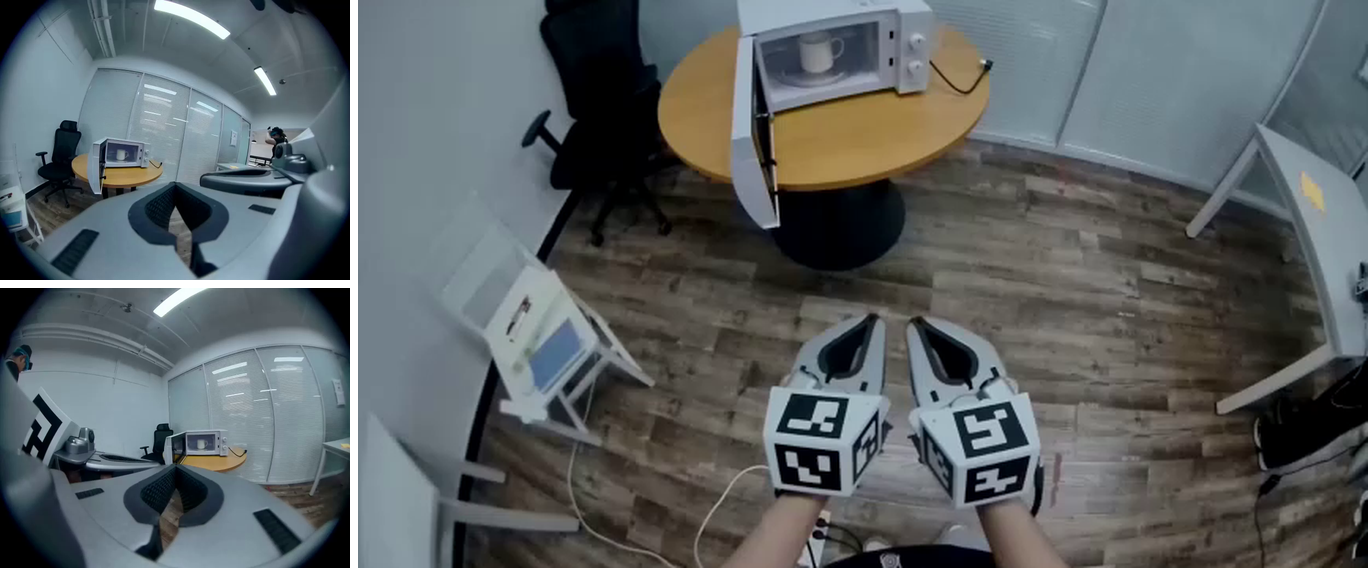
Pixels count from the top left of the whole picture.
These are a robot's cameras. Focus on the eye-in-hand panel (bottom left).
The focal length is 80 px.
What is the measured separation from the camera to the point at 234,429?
1270 mm

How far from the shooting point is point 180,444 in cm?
70.8

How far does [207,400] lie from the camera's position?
1578 millimetres

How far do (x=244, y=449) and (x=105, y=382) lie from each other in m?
3.030

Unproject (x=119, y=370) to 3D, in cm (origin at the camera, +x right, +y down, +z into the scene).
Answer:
(-137.7, -137.6, 156.9)

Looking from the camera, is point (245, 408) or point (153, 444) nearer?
point (245, 408)

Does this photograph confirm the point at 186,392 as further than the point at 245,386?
Yes

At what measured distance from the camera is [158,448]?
197.1cm

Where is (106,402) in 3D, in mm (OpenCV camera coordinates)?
(-1446, -491, 1381)

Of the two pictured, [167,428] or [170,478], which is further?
[167,428]

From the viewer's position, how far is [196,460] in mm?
739

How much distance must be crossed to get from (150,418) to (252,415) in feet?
7.306

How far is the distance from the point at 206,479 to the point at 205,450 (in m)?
0.878

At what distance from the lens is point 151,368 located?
2264 millimetres

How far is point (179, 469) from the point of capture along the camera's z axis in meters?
0.096

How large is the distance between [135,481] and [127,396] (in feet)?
7.065

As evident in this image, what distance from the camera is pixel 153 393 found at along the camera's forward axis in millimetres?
2301
